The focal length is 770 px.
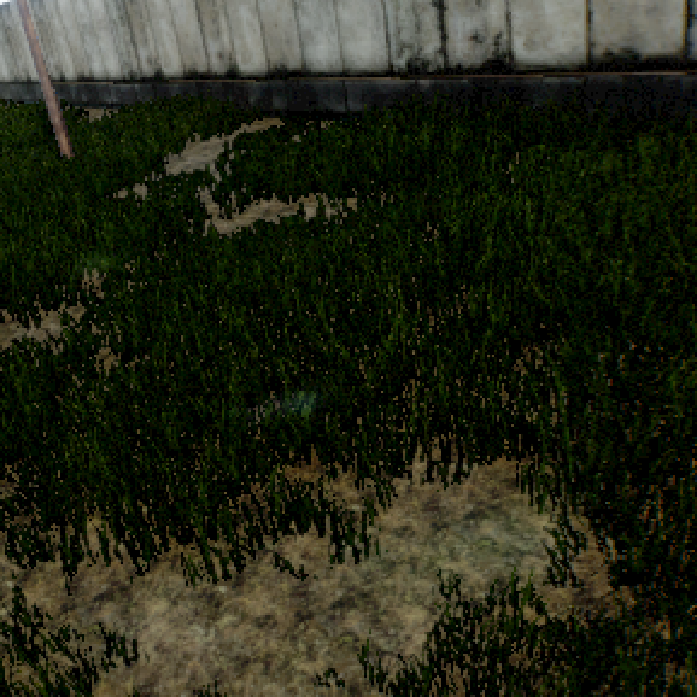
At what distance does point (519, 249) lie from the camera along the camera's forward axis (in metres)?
7.43

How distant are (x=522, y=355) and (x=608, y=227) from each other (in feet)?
5.14

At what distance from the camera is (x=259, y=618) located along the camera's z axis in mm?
4218

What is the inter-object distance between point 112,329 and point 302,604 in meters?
3.95

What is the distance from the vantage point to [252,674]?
391cm

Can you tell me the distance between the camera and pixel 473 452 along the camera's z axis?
4.97 metres

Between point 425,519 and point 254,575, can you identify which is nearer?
point 254,575

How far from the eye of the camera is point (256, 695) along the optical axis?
12.4 ft

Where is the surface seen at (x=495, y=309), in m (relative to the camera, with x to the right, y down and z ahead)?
(1.12, -0.33, 6.63)

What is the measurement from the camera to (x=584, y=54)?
1096 centimetres

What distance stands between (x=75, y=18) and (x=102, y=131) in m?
7.63

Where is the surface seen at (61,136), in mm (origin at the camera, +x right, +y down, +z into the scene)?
(-5939, -4431, 15025)

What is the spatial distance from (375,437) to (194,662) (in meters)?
1.91

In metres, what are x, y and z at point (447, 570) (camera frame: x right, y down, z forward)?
(0.47, 1.13, 4.22)

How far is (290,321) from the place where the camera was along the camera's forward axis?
7092 millimetres

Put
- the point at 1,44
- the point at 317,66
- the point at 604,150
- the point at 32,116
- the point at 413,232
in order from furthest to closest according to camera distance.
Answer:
the point at 1,44 > the point at 32,116 > the point at 317,66 > the point at 604,150 > the point at 413,232

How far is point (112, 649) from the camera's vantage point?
393 cm

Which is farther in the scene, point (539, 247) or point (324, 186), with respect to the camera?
point (324, 186)

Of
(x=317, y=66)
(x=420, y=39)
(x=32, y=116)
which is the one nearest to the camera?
(x=420, y=39)

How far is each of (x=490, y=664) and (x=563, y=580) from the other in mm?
628

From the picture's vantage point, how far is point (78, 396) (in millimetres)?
6095

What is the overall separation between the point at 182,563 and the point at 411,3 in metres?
10.9

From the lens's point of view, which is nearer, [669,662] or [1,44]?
[669,662]
